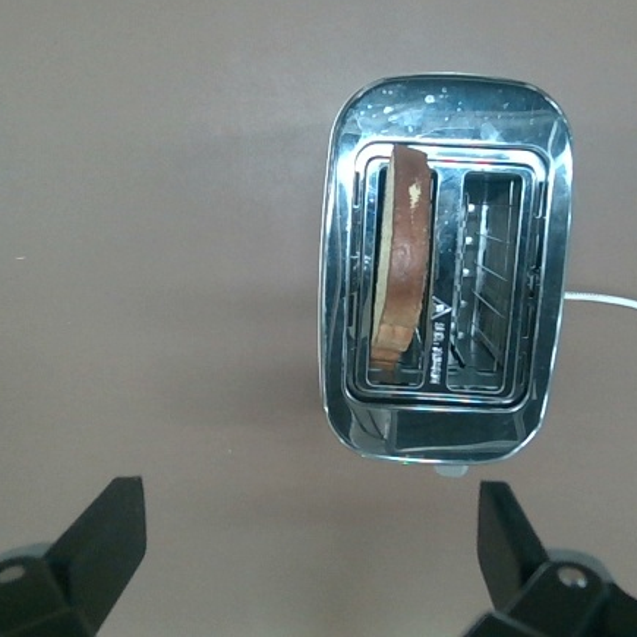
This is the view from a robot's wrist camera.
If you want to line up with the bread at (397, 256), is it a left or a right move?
right
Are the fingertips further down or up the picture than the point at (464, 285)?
Down.
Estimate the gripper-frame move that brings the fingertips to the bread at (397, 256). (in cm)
right by 3.3, up by 6.1 and forward by 12.7
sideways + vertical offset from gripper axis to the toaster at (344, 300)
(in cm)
right by 0.6 and up by 2.9
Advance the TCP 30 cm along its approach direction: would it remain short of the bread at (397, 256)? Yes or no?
No.
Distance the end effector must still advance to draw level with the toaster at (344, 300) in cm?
20.0
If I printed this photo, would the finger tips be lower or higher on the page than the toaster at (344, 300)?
Lower.
